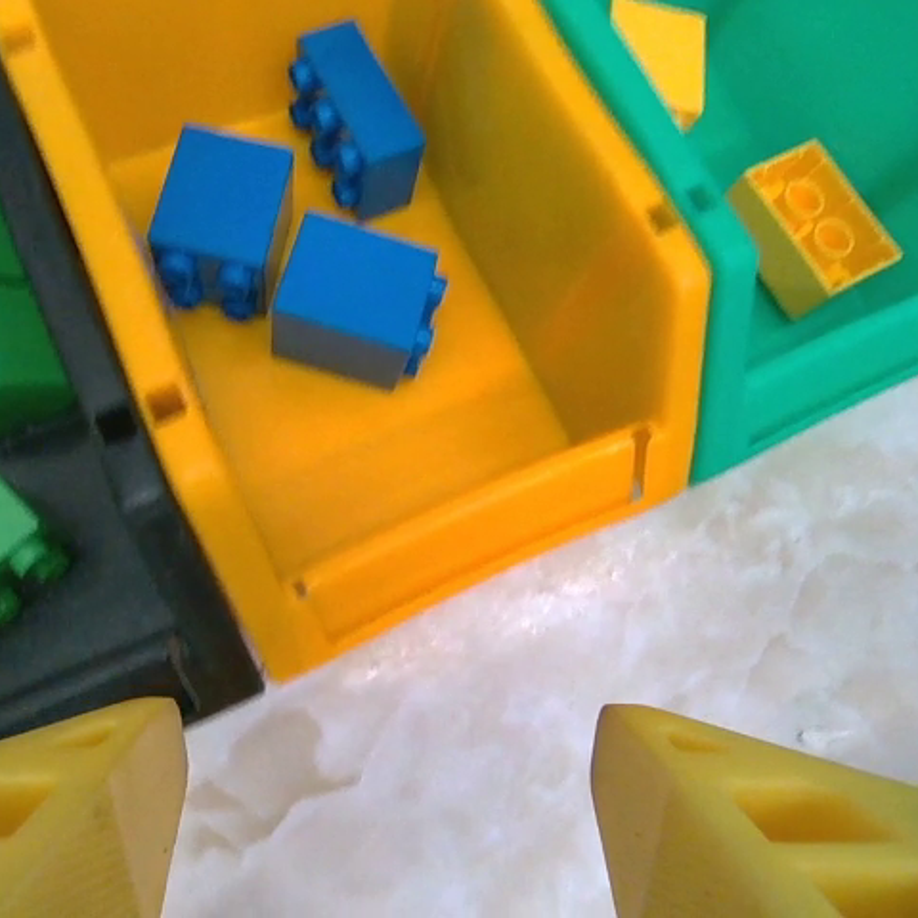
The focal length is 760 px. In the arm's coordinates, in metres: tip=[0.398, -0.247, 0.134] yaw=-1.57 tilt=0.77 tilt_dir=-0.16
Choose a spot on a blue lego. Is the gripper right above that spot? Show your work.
Blue lego: pixel (360, 123)
Where the gripper would land: (321, 718)
Error right in the picture ≈ 0.004 m
Error up in the picture ≈ 0.163 m
Picture right, in the arm's axes = (cos(yaw), sin(yaw)) = (cos(-1.57), sin(-1.57)) = (0.001, -1.000)
Picture up, in the arm's axes = (-sin(yaw), cos(yaw)) = (1.000, 0.001)
Move = error right × picture right + error up × picture up = 0.004 × (0.001, -1.000) + 0.163 × (1.000, 0.001) = (0.163, -0.004) m
Goal = tip + move = (0.398, -0.247) + (0.163, -0.004) = (0.561, -0.251) m
Length of the move = √(0.163² + (-0.004)²) = 0.163 m
Lined up (within 0.02 m)? 0.163 ≥ 0.02, so no
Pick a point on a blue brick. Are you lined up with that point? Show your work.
Blue brick: pixel (360, 295)
Where the gripper would land: (321, 718)
Error right in the picture ≈ 0.005 m
Error up in the picture ≈ 0.108 m
Picture right, in the arm's axes = (cos(yaw), sin(yaw)) = (cos(-1.57), sin(-1.57)) = (0.001, -1.000)
Picture up, in the arm's axes = (-sin(yaw), cos(yaw)) = (1.000, 0.001)
Move = error right × picture right + error up × picture up = 0.005 × (0.001, -1.000) + 0.108 × (1.000, 0.001) = (0.108, -0.005) m
Goal = tip + move = (0.398, -0.247) + (0.108, -0.005) = (0.506, -0.252) m
Length of the move = √(0.108² + (-0.005)²) = 0.108 m
Lined up (within 0.02 m)? 0.108 ≥ 0.02, so no
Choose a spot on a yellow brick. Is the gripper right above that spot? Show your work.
Yellow brick: pixel (666, 37)
Where the gripper would land: (321, 718)
Error right in the picture ≈ 0.100 m
Error up in the picture ≈ 0.205 m
Picture right, in the arm's axes = (cos(yaw), sin(yaw)) = (cos(-1.57), sin(-1.57)) = (0.001, -1.000)
Picture up, in the arm's axes = (-sin(yaw), cos(yaw)) = (1.000, 0.001)
Move = error right × picture right + error up × picture up = 0.100 × (0.001, -1.000) + 0.205 × (1.000, 0.001) = (0.205, -0.100) m
Goal = tip + move = (0.398, -0.247) + (0.205, -0.100) = (0.603, -0.347) m
Length of the move = √(0.205² + (-0.100)²) = 0.228 m
Lined up (within 0.02 m)? 0.228 ≥ 0.02, so no
